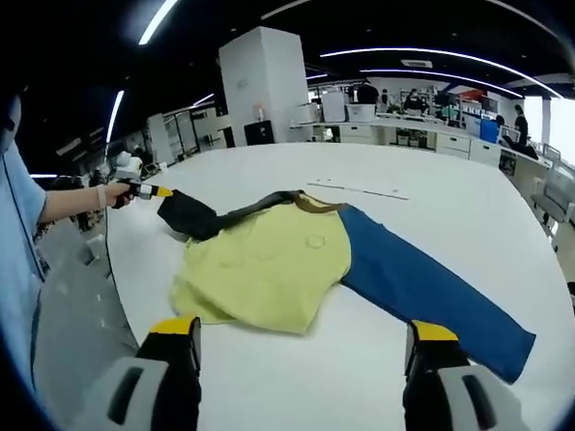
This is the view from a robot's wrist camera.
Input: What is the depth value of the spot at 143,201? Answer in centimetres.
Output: 86.1 centimetres.
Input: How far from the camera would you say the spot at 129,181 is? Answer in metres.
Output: Maybe 0.412 metres.
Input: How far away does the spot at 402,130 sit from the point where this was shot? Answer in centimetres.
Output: Around 384.1 centimetres.
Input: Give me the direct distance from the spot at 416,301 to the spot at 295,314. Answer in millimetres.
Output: Approximately 153 millimetres.
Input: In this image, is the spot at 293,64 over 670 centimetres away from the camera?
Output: No.
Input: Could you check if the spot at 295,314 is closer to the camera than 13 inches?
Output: Yes.
